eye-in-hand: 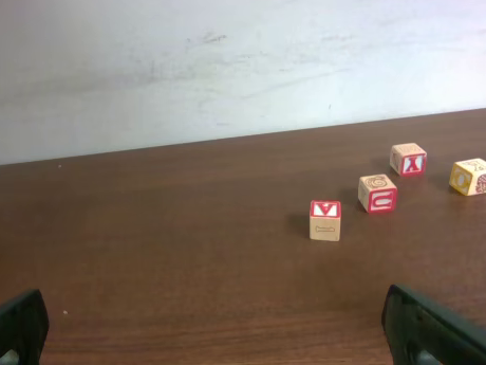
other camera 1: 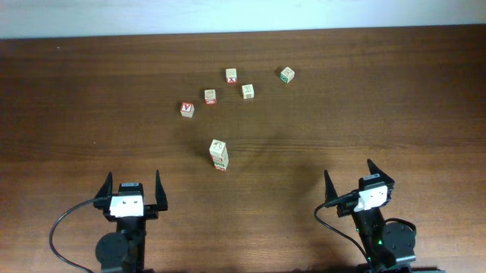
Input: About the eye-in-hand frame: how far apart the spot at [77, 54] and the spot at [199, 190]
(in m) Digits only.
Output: 0.324
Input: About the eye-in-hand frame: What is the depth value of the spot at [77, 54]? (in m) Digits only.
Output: 0.559
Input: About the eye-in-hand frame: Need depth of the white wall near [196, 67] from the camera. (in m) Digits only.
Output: 0.575
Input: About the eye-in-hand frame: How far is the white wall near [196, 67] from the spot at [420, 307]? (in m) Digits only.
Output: 0.553
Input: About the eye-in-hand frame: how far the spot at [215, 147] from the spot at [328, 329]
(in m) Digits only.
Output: 0.393
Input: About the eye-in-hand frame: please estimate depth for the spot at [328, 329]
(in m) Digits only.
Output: 0.278
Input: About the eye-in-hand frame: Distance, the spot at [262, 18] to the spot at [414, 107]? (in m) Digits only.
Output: 0.308
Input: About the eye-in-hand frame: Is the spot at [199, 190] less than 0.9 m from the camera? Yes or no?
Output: yes
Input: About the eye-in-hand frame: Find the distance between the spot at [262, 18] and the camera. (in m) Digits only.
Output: 0.541
